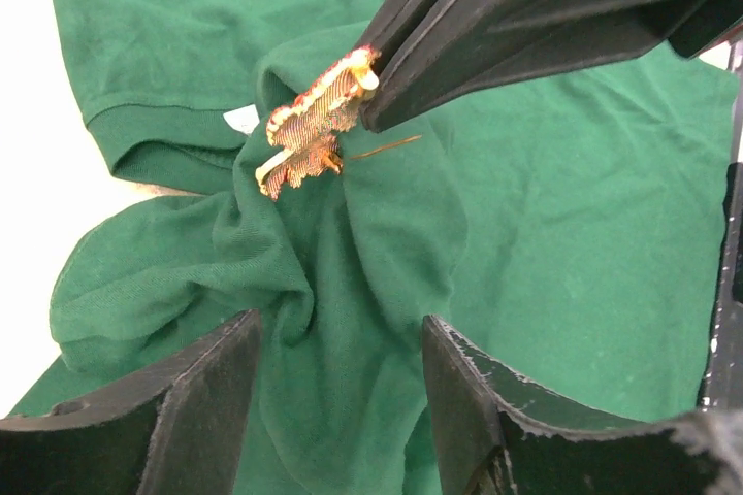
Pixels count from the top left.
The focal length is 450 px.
If a tool sweeps the thin gold pin at pixel (385, 147) leftward in the camera image, does the thin gold pin at pixel (385, 147) get closer to the white label at pixel (240, 118)?
[A] no
[B] yes
Answer: [B] yes
Suppose you list the objects from nearest to farthest relative to the camera. Is the brooch at pixel (318, 133) listed later than the white label at pixel (240, 118)?
[A] no
[B] yes
Answer: [A] no
Explaining to a person looking back at the camera: is the thin gold pin at pixel (385, 147) on their right or left relative to the white label at pixel (240, 118)?
[A] right
[B] left
Answer: [B] left
In the OpenGL convention, where the camera looks down the negative z axis, which object has the more negative z value, the white label at pixel (240, 118) or the brooch at pixel (318, 133)?
[A] the white label
[B] the brooch
Answer: [A] the white label
